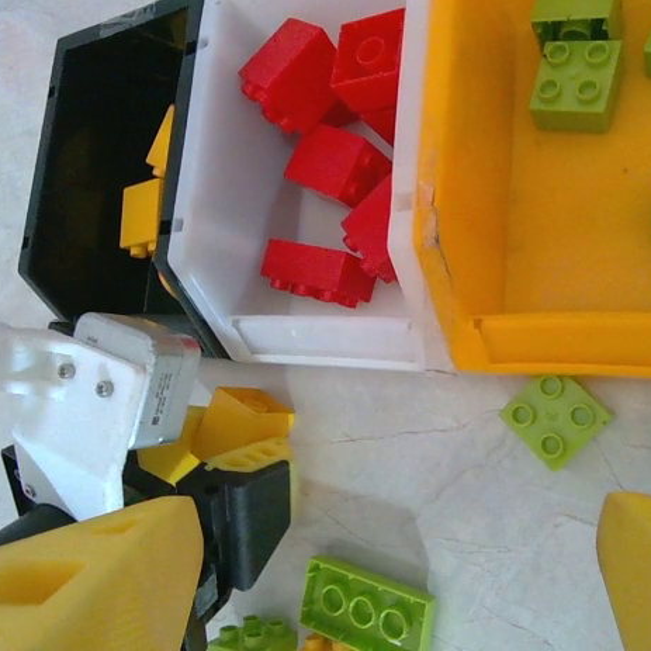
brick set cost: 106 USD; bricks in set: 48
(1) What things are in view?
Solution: Toy bricks in red, green and yellow, three open bins, and parts of robotic grippers on a pale surface.
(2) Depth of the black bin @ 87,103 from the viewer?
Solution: 32.7cm
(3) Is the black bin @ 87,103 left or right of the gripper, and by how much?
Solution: 18.3cm to the left
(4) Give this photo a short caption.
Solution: Sorting toy bricks into bins by colour
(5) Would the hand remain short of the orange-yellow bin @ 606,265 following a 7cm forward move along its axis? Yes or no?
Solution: yes
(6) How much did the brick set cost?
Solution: The brick set cost 106 USD.
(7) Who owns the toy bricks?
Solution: Can't tell from the photo.
